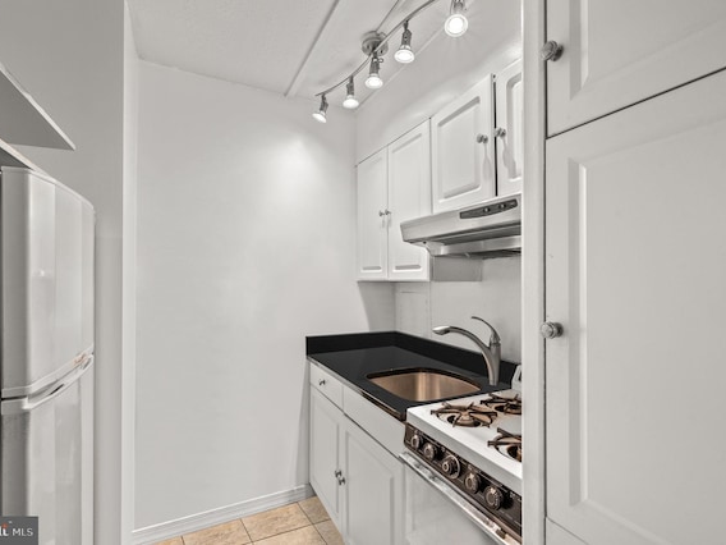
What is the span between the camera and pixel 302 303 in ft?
7.88

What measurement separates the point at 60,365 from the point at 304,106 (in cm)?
199

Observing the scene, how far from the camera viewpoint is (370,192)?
2.38 m

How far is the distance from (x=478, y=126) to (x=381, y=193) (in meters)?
0.84

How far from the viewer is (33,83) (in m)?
1.44

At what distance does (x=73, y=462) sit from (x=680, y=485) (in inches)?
60.8

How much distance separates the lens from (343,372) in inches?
75.0

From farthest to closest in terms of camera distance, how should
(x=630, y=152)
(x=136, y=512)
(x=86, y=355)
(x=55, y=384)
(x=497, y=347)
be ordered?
1. (x=136, y=512)
2. (x=497, y=347)
3. (x=86, y=355)
4. (x=55, y=384)
5. (x=630, y=152)

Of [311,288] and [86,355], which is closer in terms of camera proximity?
[86,355]

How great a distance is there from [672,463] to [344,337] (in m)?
2.03

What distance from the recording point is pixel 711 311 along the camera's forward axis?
1.80ft

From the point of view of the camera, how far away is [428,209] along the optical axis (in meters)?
1.80

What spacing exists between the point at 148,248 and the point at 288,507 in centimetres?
175

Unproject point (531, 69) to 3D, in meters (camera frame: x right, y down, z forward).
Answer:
(0.37, -0.45, 0.83)

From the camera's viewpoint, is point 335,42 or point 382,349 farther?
point 382,349

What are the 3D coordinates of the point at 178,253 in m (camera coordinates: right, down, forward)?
(-1.04, -0.10, 2.07)

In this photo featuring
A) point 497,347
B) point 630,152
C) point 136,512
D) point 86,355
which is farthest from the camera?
point 136,512

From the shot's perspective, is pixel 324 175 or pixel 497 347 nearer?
pixel 497 347

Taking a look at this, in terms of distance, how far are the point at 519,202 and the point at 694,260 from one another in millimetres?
551

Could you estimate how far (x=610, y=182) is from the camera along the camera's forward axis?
675 millimetres

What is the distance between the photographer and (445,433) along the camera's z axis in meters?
1.14

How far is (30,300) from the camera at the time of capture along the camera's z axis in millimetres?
818

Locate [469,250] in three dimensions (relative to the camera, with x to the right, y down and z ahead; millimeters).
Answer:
(461, -97, 1616)
